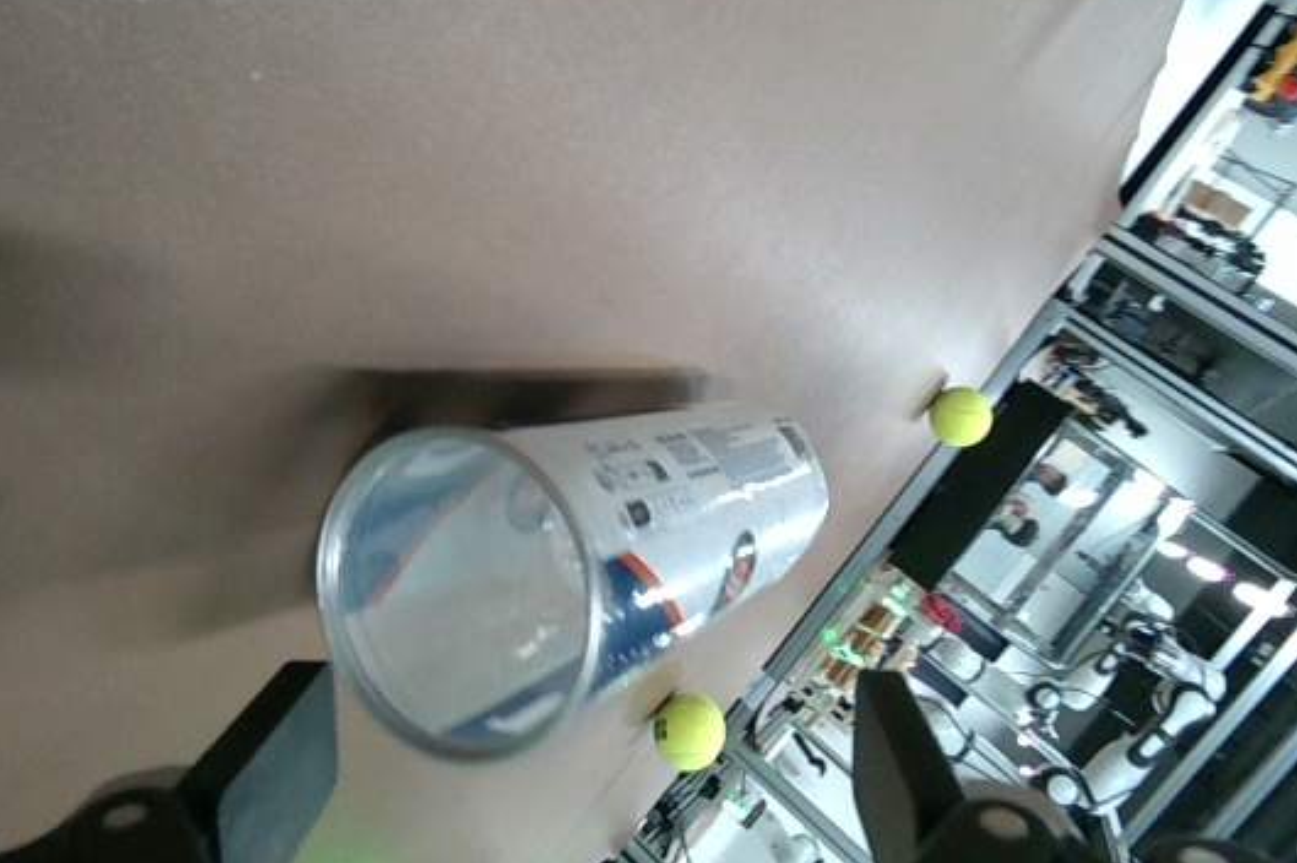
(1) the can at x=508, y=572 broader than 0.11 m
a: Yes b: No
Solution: b: No
